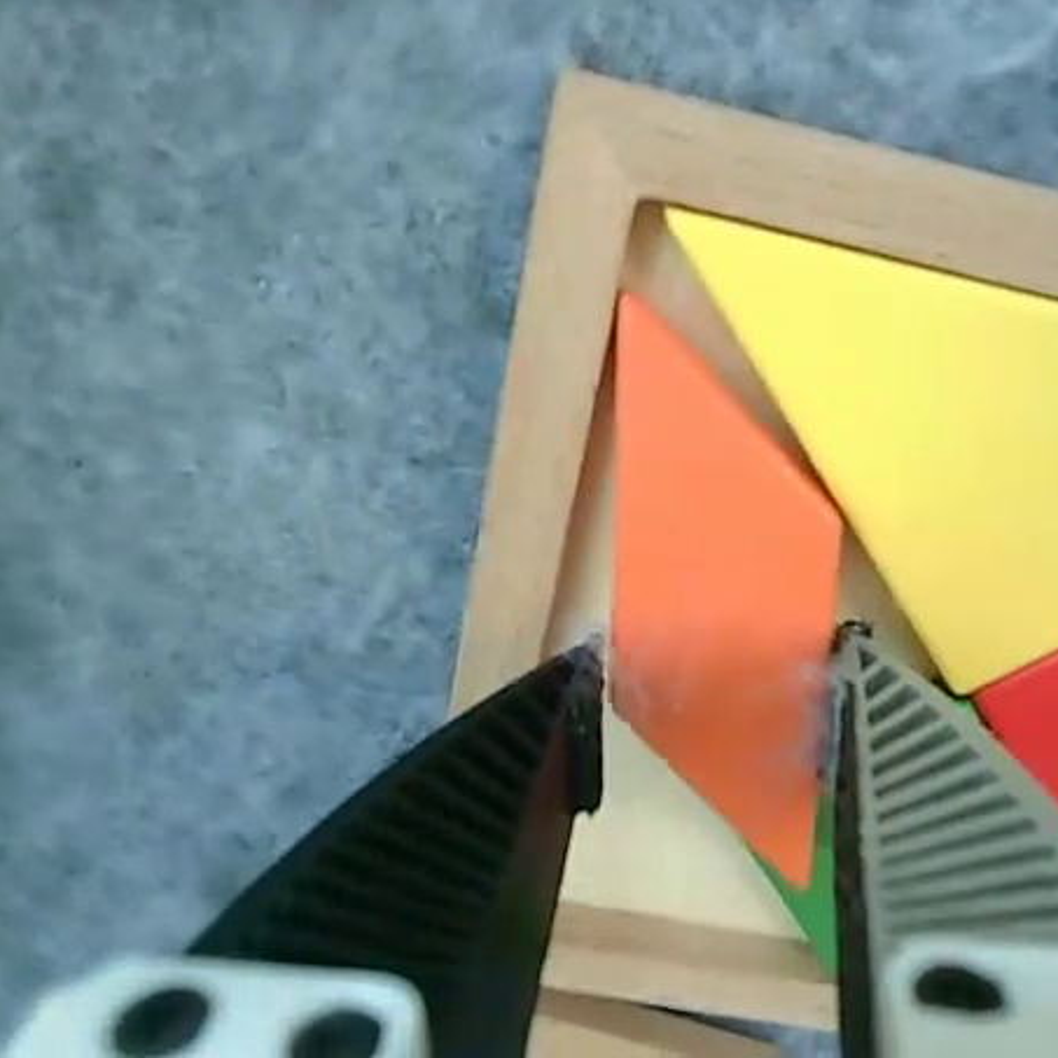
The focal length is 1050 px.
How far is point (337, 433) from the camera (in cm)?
12.6
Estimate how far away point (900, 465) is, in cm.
11.6
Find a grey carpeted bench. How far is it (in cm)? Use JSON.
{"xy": [178, 360], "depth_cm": 12.2}
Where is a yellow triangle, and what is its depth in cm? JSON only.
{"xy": [1045, 472], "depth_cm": 11.7}
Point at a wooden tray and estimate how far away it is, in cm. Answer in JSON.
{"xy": [533, 402], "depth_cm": 11.4}
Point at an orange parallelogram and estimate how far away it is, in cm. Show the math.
Pixel: (727, 545)
Opposite edges: (613, 590), (837, 593)
Apparent size = √((837 − 613)² + (593 − 590)²) = 224 px
Actual size ≈ 2.6 cm
Distance from the camera = focal length × actual size ÷ apparent size = 1050 × 2.6 ÷ 224 = 12.2 cm
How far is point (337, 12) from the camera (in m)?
0.106
